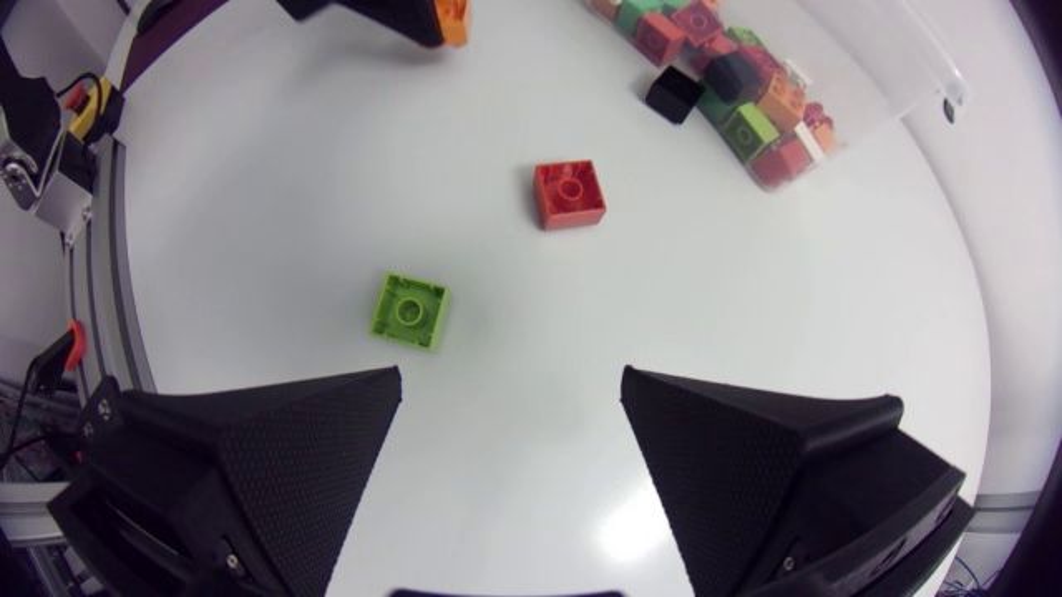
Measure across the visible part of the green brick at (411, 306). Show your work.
True size: about 3.2 cm
Edge pixels: (402, 341), (418, 280)
Apparent size = sqrt((418 - 402)^2 + (341 - 280)^2) = 63 px
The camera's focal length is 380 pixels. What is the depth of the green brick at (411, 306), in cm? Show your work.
Distance from the camera = focal length * true size / apparent size = 380 * 3.2 / 63 = 19.3 cm
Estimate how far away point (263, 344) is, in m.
0.183
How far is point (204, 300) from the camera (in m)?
0.186
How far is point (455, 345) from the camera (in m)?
0.190
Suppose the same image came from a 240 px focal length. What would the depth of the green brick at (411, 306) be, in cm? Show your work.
Distance from the camera = focal length * true size / apparent size = 240 * 3.2 / 63 = 12.2 cm
